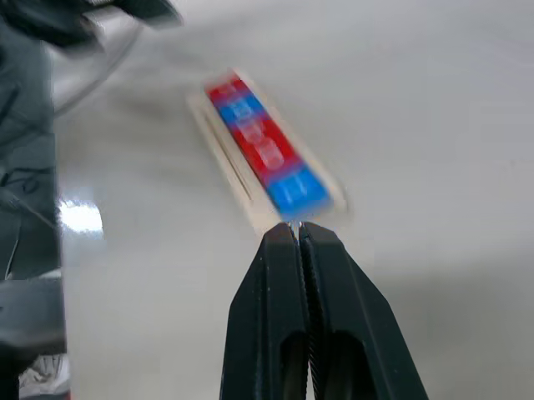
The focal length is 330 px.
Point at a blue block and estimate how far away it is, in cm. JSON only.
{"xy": [297, 193], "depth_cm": 21.1}
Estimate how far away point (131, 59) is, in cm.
34.6
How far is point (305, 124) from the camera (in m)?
0.246
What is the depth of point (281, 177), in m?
0.220
